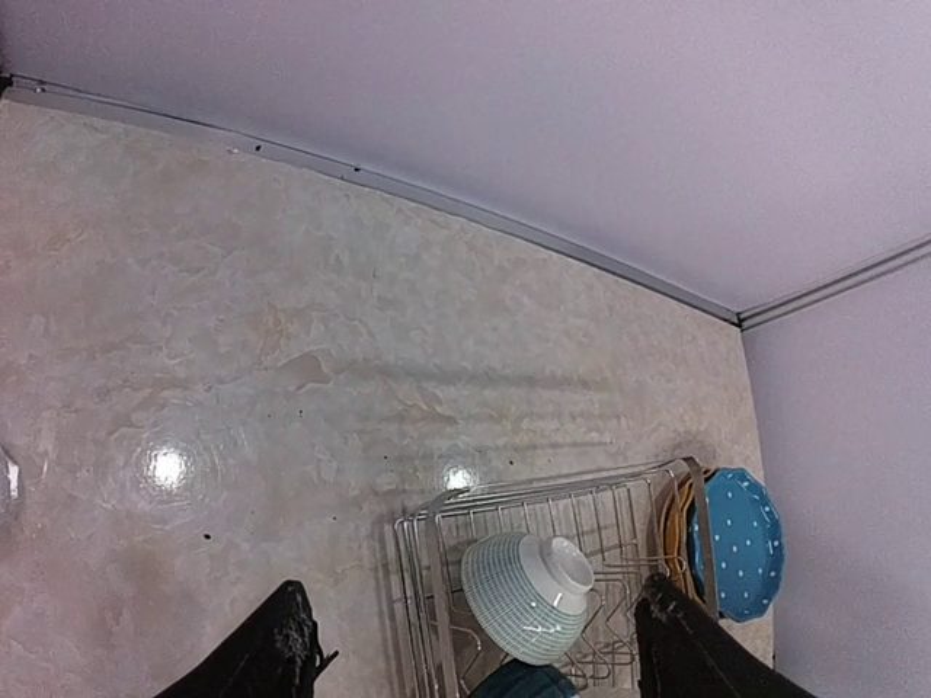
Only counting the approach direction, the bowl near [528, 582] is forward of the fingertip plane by 6 in.
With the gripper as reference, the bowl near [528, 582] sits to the right.
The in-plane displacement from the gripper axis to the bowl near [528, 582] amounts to 2 in right and 8 in down.
